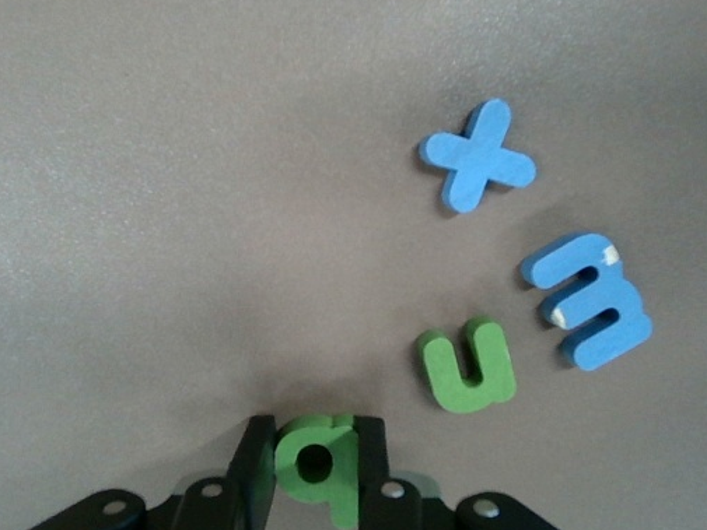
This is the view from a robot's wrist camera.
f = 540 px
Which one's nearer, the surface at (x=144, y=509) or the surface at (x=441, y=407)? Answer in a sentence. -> For the surface at (x=144, y=509) versus the surface at (x=441, y=407), closer to the camera is the surface at (x=144, y=509).
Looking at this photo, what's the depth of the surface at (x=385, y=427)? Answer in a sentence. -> The distance from the camera to the surface at (x=385, y=427) is 0.157 m.
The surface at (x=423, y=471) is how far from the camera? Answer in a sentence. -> The z-distance from the camera to the surface at (x=423, y=471) is 0.160 m.
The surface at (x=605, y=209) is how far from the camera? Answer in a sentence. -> Seen from the camera, the surface at (x=605, y=209) lies at a depth of 0.150 m.
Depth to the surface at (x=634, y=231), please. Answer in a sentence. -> The depth at the surface at (x=634, y=231) is 0.152 m.
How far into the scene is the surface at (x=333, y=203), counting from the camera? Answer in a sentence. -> The camera's distance to the surface at (x=333, y=203) comes out to 0.145 m.
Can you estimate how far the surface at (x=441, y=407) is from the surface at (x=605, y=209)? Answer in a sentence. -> The actual distance between the surface at (x=605, y=209) and the surface at (x=441, y=407) is close to 0.072 m.
